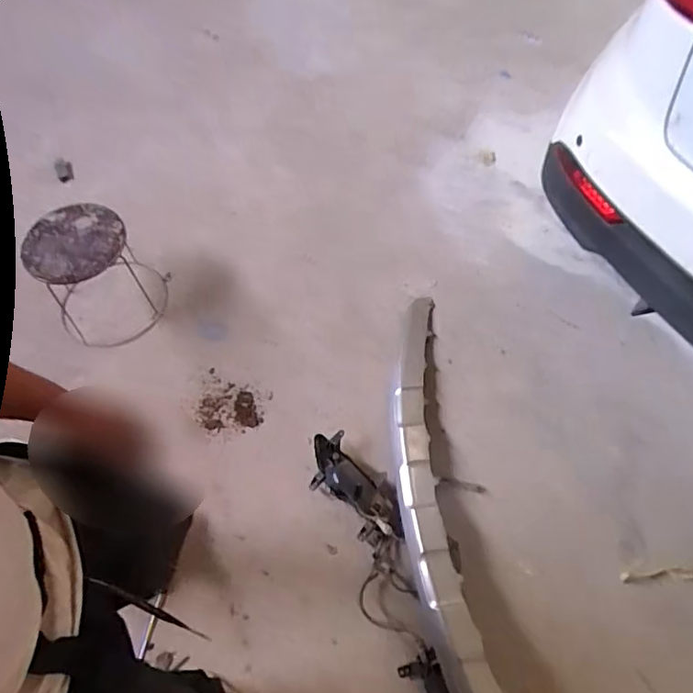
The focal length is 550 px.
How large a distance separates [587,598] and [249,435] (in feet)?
3.178

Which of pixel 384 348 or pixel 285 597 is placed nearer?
pixel 285 597

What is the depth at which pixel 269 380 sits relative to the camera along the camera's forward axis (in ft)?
5.559

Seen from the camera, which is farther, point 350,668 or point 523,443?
point 523,443

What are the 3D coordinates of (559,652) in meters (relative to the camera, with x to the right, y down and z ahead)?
(0.482, 0.692, 1.245)

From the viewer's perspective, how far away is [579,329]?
1815 millimetres

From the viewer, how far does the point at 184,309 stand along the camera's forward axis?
6.165 feet

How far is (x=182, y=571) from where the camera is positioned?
4.497ft

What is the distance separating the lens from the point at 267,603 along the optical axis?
1.340 metres

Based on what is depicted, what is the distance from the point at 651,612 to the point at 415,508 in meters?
0.589

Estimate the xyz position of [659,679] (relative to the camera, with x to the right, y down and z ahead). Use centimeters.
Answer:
(68.3, 72.7, 119.9)

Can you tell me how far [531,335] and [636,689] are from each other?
100.5cm

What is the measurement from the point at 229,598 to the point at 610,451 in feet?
3.724

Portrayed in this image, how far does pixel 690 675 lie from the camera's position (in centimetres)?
119.8

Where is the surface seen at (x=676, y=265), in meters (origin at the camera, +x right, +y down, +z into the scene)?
(0.755, -0.185, 1.246)

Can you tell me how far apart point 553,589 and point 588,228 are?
92.8cm

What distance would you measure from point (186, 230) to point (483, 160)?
1316 mm

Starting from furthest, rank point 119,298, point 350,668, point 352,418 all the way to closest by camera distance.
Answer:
point 119,298, point 352,418, point 350,668

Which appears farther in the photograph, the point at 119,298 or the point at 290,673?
the point at 119,298

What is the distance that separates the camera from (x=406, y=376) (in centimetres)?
171.1

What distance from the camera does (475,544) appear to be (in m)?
1.402

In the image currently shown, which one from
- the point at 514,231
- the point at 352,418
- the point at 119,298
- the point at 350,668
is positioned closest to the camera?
the point at 350,668

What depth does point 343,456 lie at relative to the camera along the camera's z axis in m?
1.483
